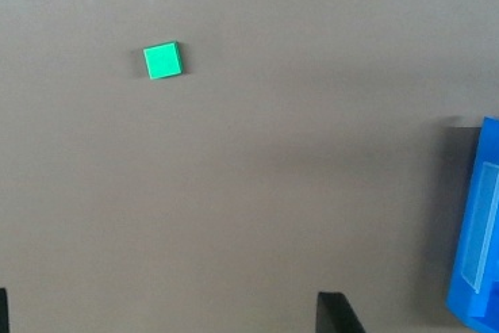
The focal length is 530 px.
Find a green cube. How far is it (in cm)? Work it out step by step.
Pixel: (162, 61)
Edge pixels: (147, 64), (180, 57)
Span in the image = √((180 − 147)² + (64 − 57)²) = 34 px
Real span ≈ 3.9 cm
Depth = focal length × real span / span in the image = 530 × 3.9 / 34 = 60.8 cm
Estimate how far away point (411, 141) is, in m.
0.638
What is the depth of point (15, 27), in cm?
62.7
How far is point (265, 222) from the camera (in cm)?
67.1
